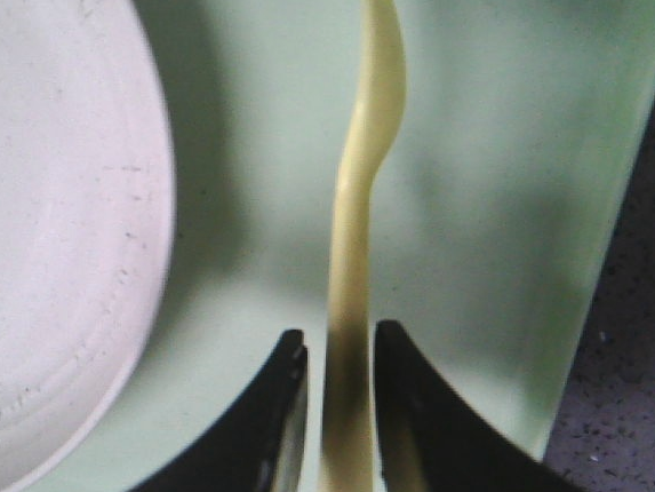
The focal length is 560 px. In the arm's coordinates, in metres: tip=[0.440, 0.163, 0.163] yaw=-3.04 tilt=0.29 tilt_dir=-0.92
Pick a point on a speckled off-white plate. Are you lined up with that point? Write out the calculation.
Speckled off-white plate: at (76, 180)
Going straight down, the gripper lands at: (352, 370)
Error right in the picture ≈ -0.080 m
Error up in the picture ≈ 0.038 m
Picture right, in the arm's axes = (cos(yaw), sin(yaw)) = (cos(-3.04), sin(-3.04)) = (-0.995, -0.101)
Picture up, in the arm's axes = (-sin(yaw), cos(yaw)) = (0.101, -0.995)
Move = error right * picture right + error up * picture up = -0.080 * (-0.995, -0.101) + 0.038 * (0.101, -0.995) = (0.083, -0.030) m
Target = tip + move = (0.440, 0.163) + (0.083, -0.030) = (0.523, 0.133) m
Length of the move = sqrt(0.083^2 + (-0.030)^2) = 0.088 m
Lined up (within 0.02 m)? 0.088 >= 0.02, so no
